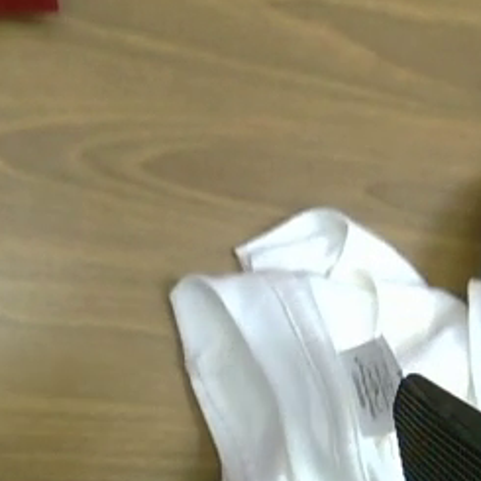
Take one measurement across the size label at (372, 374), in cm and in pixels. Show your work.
True size: about 2.8 cm
Edge pixels: (364, 343), (388, 430)
Size in pixels = sqrt((388 - 364)^2 + (430 - 343)^2) = 90 px
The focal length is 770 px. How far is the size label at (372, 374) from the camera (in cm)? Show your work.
Distance = focal length * true size / size in pixels = 770 * 2.8 / 90 = 24.0 cm
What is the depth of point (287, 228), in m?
0.31
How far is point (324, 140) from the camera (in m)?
0.32
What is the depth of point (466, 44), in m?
0.34
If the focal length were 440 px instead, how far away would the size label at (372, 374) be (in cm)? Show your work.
Distance = focal length * true size / size in pixels = 440 * 2.8 / 90 = 13.7 cm
